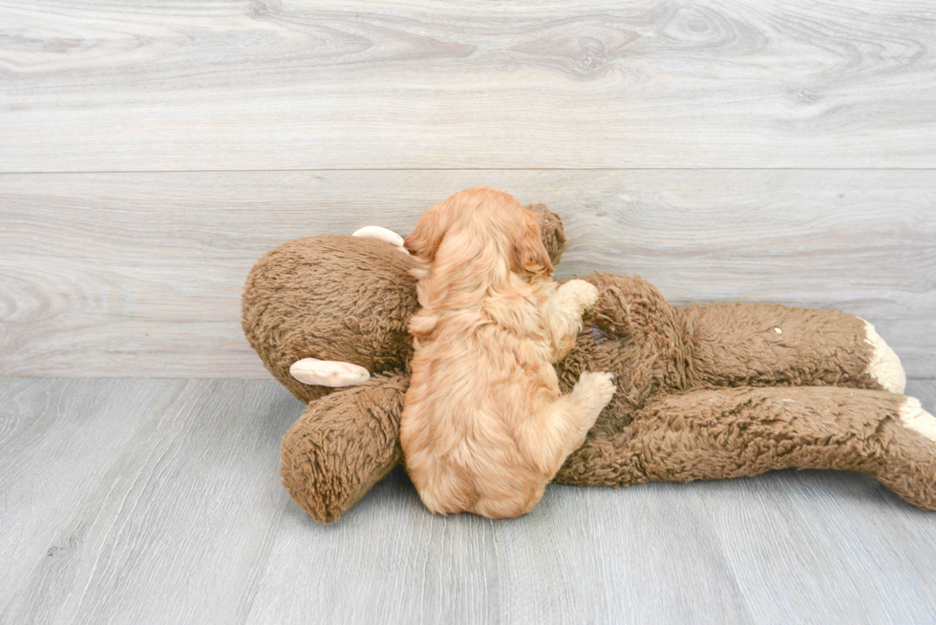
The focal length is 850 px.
Okay, and how long is the golden puppy located at (492,360)? Use mm. Answer in a sentence. The true length of the golden puppy located at (492,360), not its pixel size, is 250 millimetres.
How far back from the lens is the golden puppy located at (492,360)? Use mm. Answer in a sentence. The golden puppy located at (492,360) appears at a camera distance of 639 millimetres.
Can I get the width of the golden puppy located at (492,360)? Use mm. Answer in a sentence. Edge to edge, the golden puppy located at (492,360) spans 149 millimetres.
